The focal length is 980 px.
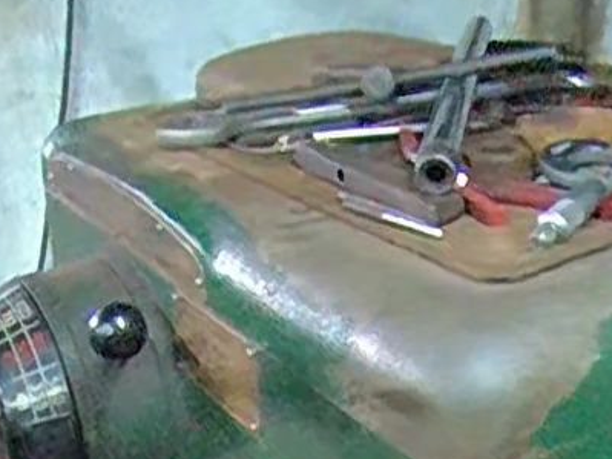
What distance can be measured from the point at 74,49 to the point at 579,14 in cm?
108.3

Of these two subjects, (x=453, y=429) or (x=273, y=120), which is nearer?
(x=453, y=429)

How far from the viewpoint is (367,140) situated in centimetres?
70.1

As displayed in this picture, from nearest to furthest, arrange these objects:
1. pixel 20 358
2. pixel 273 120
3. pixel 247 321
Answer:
pixel 247 321, pixel 20 358, pixel 273 120

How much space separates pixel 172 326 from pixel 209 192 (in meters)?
0.088

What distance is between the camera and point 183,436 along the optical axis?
2.168 feet

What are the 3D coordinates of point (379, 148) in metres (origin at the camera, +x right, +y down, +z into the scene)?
(0.051, -0.057, 0.681)

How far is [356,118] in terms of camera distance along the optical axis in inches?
28.90

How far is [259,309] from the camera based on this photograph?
1.696ft

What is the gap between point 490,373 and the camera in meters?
0.415

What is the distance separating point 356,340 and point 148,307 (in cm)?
24.3

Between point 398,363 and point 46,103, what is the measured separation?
1719 millimetres

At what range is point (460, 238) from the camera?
0.513 metres

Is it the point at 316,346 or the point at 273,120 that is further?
the point at 273,120

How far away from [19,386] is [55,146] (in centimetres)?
23.8

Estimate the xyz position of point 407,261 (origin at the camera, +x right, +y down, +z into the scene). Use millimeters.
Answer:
(50, 16, 479)

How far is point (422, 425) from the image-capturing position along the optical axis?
420mm

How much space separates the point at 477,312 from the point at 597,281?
0.064 metres

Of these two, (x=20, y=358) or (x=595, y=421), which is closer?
(x=595, y=421)

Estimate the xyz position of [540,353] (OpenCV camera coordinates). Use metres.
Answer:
(0.102, 0.054, 0.421)

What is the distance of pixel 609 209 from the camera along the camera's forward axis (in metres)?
0.534

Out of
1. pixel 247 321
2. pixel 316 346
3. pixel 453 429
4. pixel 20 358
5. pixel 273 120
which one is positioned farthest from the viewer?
pixel 273 120

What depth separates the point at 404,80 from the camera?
28.26 inches
